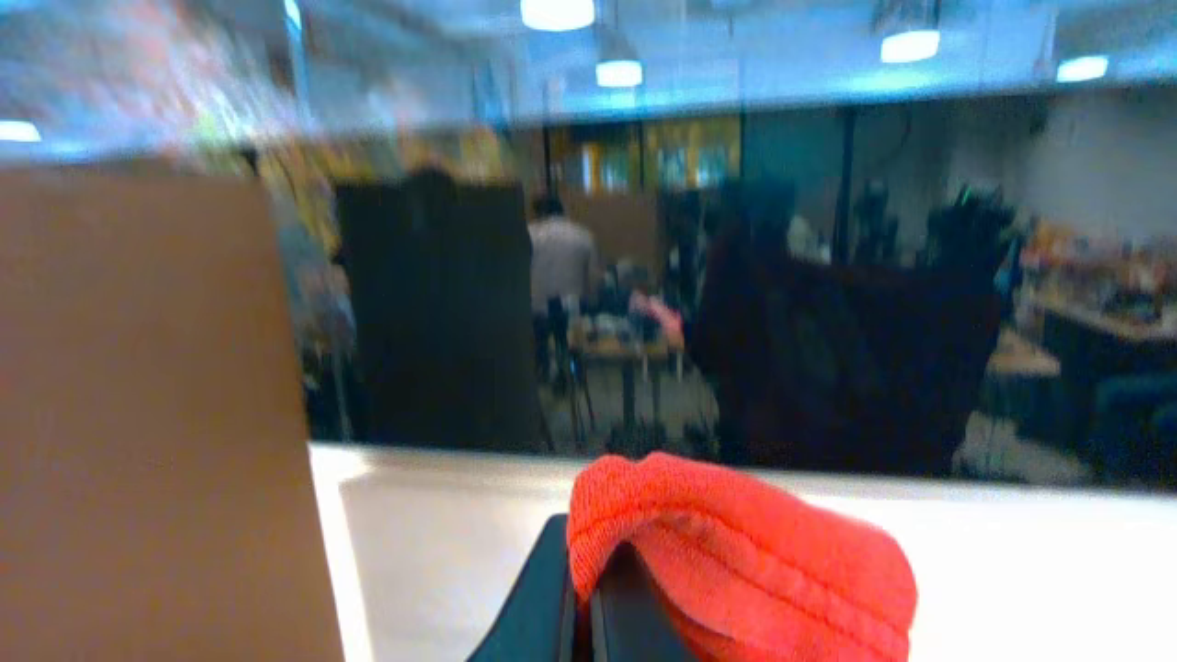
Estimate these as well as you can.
Edge to edge, how wide is the shirt at pixel (561,239)?
Answer: 8.8 centimetres.
